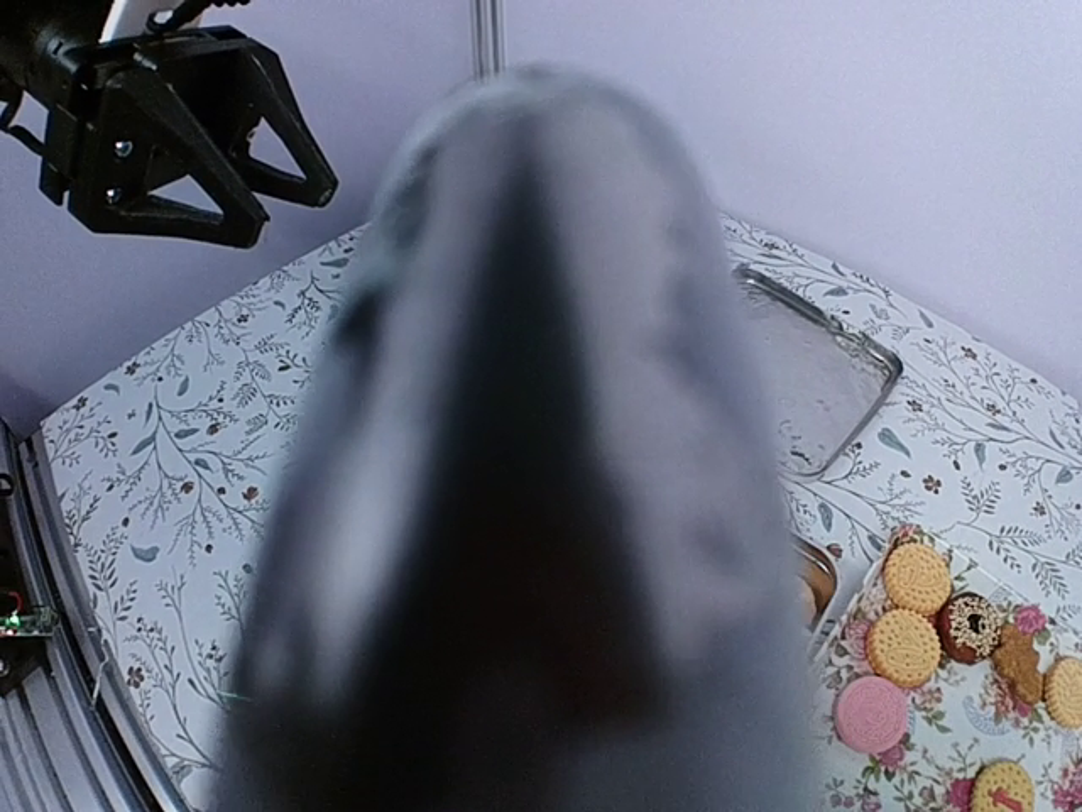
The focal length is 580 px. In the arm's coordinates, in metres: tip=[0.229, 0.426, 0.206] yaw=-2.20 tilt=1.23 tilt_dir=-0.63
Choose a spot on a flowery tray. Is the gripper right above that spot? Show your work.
Flowery tray: pixel (967, 723)
Where the gripper would land: (562, 800)
Error right in the image ≈ 0.230 m
Error up in the image ≈ 0.002 m
Image right, in the arm's axes = (cos(yaw), sin(yaw)) = (cos(-2.20), sin(-2.20)) = (-0.589, -0.808)
Image up, in the arm's axes = (-sin(yaw), cos(yaw)) = (0.808, -0.589)
Move = error right × image right + error up × image up = 0.230 × (-0.589, -0.808) + 0.002 × (0.808, -0.589) = (-0.134, -0.187) m
New position = tip + move = (0.229, 0.426) + (-0.134, -0.187) = (0.095, 0.239) m
Distance to move = √((-0.134)² + (-0.187)²) = 0.230 m
Lined up (within 0.02 m)? 0.230 ≥ 0.02, so no
